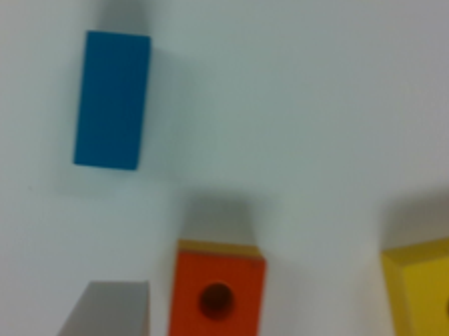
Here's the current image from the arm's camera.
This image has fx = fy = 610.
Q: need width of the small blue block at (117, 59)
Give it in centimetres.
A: About 2.7 cm, judging by the image.
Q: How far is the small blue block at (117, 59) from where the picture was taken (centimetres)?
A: That's 27.0 cm.
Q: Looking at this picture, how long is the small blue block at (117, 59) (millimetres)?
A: around 59 mm
